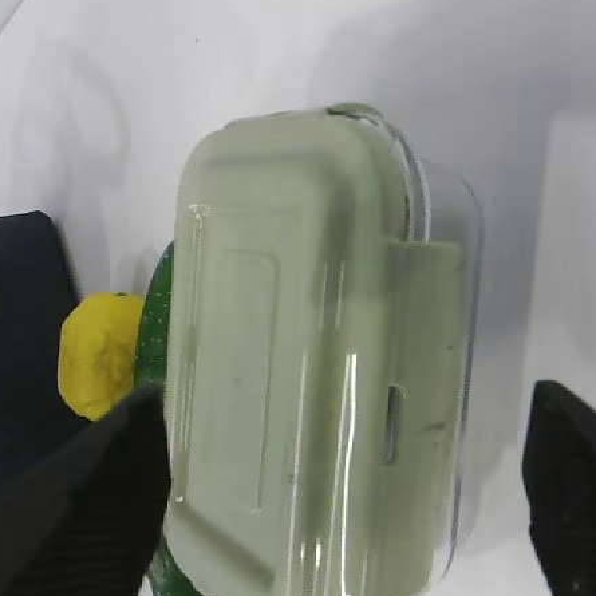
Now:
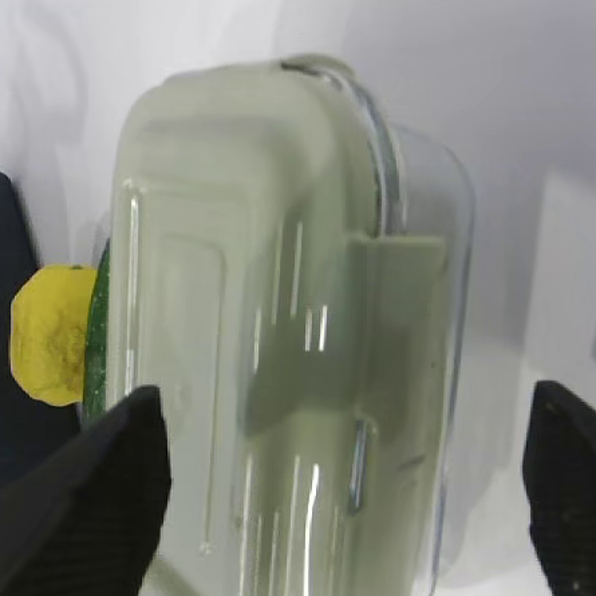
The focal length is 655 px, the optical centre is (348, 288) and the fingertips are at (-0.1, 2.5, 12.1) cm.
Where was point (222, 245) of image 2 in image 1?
[277, 256]
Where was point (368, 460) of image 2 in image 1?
[399, 420]
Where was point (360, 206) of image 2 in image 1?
[393, 218]
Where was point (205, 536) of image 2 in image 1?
[257, 502]
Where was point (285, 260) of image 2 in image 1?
[332, 263]
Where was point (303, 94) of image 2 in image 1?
[347, 132]
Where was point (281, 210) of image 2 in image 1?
[329, 223]
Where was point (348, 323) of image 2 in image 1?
[384, 310]
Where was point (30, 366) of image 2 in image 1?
[77, 384]
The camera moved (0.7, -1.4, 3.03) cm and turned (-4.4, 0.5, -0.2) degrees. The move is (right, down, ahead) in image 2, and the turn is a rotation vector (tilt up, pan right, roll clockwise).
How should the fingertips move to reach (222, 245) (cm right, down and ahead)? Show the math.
In image 1: (277, 256)
Lens distortion: small
With the camera's turn undone = (277, 256) rotated by (4.4, -0.5, 0.2) degrees = (271, 205)
Shift in x = 271 - 222 = 49 px
Pixels from centre = 271 - 348 = -77 px
Depth = (focal length · move right - pixels from centre · move ahead) / shift = (655 · 0.7 - (-77) · 3.03) / 49 = (458.5 - (-233.31)) / 49 = 691.81 / 49 = 14.1 cm
Right of the camera = (x - centre x) · depth / focal length = (222 - 348) · 14.1 / 655 = -2.7 cm
Down from the camera = (y - centre y) · depth / focal length = (245 - 288) · 14.1 / 655 = -0.9 cm
From the fingertips = (right, down, depth) - fingertips = (-2.7, -0.9, 14.1) - (-0.1, 2.5, 12.1) = (-2.6, -3.4, 2.0) cm
Would closing now pinch that exact spot? no
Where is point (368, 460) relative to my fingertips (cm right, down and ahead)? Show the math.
In image 1: (399, 420)
Lens distortion: small
With the camera's turn undone = (399, 420) rotated by (4.4, -0.5, 0.2) degrees = (392, 368)
Shift in y = 368 - 460 = -92 px
Pixels from centre = 368 - 288 = 80 px
Depth = (focal length · move down - pixels from centre · move ahead) / shift = (655 · (-1.4) - 80 · 3.03) / (-92) = (-917 - 242.4) / (-92) = -1159.4 / (-92) = 12.6 cm
Right of the camera = (x - centre x) · depth / focal length = (368 - 348) · 12.6 / 655 = 0.4 cm
Down from the camera = (y - centre y) · depth / focal length = (460 - 288) · 12.6 / 655 = 3.3 cm
From the fingertips = (right, down, depth) - fingertips = (0.4, 3.3, 12.6) - (-0.1, 2.5, 12.1) = (0.5, 0.8, 0.5) cm
Would closing now pinch that exact spot? yes
